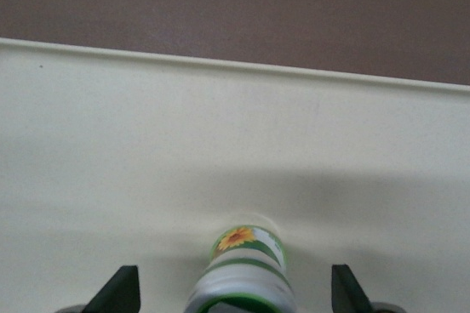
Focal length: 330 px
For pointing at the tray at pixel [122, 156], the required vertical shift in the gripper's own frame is up.
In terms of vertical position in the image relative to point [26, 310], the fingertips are further up.
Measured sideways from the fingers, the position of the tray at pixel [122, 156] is 8.2 cm left.
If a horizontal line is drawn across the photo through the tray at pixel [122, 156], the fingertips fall below it.
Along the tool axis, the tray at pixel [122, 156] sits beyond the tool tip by 7.1 cm.
